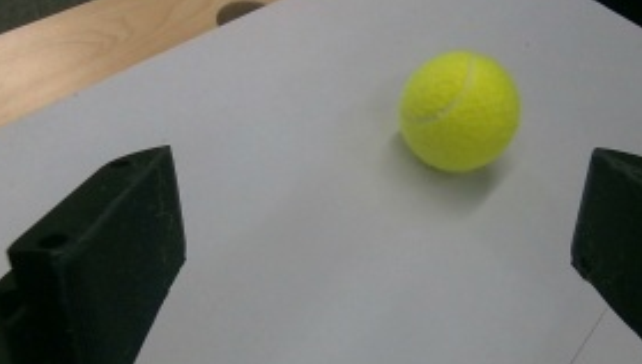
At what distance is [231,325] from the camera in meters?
0.222

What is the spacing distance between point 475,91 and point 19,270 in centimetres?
22.7

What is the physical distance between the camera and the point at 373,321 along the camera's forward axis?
0.760 ft

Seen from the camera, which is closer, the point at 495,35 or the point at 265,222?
the point at 265,222

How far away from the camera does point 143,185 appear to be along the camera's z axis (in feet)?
0.289

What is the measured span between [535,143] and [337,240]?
15.8 cm

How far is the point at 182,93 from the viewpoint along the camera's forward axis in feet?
1.024

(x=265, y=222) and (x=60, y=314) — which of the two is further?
(x=265, y=222)

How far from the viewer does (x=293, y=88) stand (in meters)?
0.325

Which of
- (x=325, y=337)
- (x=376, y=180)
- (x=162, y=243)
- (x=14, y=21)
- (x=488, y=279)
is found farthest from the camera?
(x=14, y=21)

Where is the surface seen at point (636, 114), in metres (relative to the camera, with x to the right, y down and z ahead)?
(0.229, -0.049, 0.353)

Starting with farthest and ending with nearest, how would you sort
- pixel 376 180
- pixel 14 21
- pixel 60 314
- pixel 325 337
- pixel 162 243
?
pixel 14 21
pixel 376 180
pixel 325 337
pixel 162 243
pixel 60 314

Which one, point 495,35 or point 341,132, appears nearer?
point 341,132

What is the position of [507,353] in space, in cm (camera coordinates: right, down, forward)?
(8.9, 8.2, 22.9)

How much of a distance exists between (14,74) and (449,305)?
30.8 centimetres

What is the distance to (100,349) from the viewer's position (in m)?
0.073

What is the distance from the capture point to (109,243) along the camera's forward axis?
0.250 feet

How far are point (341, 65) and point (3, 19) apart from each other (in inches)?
51.69

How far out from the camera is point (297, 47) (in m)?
0.352

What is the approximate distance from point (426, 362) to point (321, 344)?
0.163 ft

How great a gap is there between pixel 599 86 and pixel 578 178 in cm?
10.3

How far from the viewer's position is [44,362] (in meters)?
0.072

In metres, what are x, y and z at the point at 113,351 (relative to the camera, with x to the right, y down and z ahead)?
(-0.032, 0.026, 0.076)
